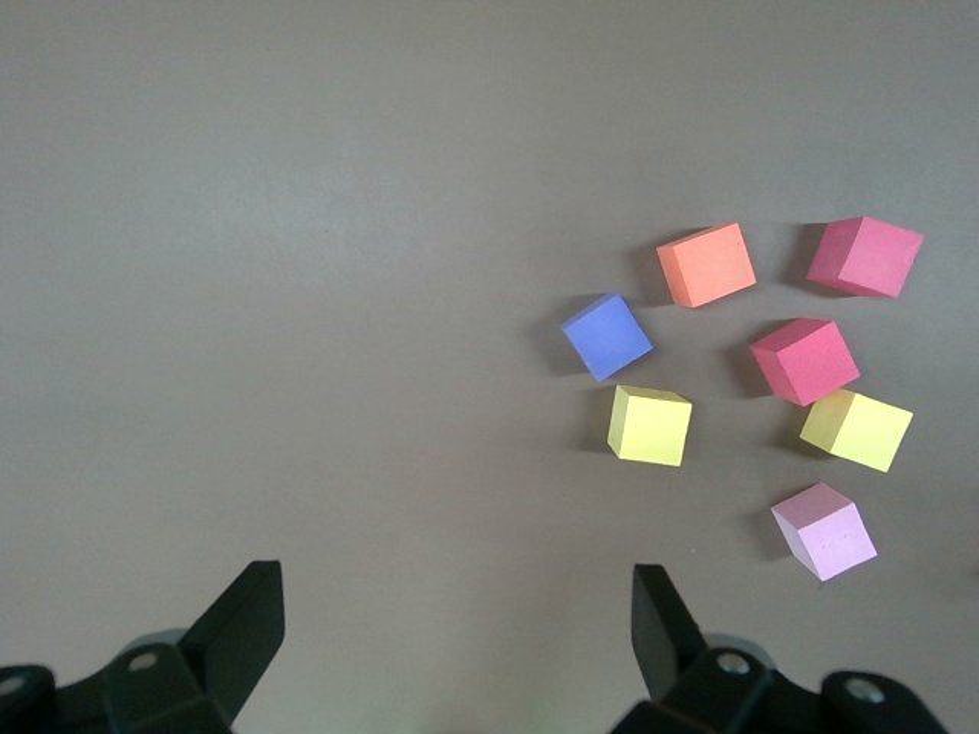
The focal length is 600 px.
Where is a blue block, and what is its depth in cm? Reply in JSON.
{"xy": [606, 335], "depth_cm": 55.0}
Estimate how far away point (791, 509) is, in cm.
61.5
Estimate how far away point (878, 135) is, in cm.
57.9
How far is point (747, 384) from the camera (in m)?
0.619
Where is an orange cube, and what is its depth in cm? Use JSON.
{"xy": [709, 263], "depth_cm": 54.0}
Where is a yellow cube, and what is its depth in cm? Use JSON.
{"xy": [650, 419], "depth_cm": 56.1}
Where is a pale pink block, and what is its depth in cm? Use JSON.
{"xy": [820, 523], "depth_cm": 58.0}
